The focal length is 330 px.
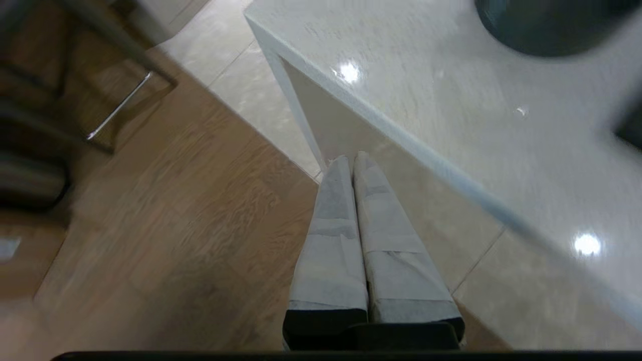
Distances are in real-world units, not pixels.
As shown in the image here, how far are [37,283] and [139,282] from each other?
17.21 inches

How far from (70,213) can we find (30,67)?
0.808m

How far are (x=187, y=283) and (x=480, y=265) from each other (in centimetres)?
104.0

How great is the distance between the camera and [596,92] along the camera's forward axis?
28.7 centimetres

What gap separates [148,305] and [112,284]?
0.593 ft

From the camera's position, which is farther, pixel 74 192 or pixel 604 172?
pixel 74 192

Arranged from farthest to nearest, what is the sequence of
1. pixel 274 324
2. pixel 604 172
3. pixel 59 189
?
pixel 59 189 > pixel 274 324 > pixel 604 172

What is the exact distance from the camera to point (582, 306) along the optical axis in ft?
3.232

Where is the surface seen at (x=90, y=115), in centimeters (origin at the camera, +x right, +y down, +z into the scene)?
(-103.2, -30.6, 144.8)

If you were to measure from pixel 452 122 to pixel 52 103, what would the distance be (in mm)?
1845

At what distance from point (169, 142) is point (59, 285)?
2.365 feet

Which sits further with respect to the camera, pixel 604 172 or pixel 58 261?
pixel 58 261

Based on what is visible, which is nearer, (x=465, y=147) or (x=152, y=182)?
(x=465, y=147)

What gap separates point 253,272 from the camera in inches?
46.17

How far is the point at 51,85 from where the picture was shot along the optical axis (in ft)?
4.987

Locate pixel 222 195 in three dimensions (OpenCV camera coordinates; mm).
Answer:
(-377, 47, 1256)

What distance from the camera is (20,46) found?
5.260 ft

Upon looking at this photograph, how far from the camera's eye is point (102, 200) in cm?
133.6

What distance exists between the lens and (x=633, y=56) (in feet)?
0.951

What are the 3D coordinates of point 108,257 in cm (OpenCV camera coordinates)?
(-84.2, 29.6, 128.1)

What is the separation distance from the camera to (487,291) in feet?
3.433

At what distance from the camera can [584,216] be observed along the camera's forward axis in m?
0.267

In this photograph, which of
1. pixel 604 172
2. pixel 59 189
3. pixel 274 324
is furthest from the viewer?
pixel 59 189
